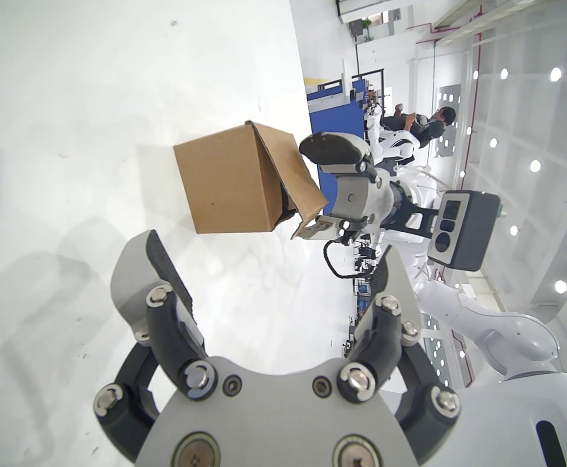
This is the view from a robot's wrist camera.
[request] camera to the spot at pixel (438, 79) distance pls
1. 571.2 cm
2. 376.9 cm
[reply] 1.
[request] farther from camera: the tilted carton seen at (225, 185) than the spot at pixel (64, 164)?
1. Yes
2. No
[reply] 1.
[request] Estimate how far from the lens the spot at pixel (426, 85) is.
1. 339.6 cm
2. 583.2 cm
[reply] 2.
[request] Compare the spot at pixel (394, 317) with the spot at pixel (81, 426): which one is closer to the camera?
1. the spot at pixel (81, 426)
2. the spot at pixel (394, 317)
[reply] 2.
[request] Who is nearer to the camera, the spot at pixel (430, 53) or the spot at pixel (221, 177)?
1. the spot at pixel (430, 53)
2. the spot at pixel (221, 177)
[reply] 2.
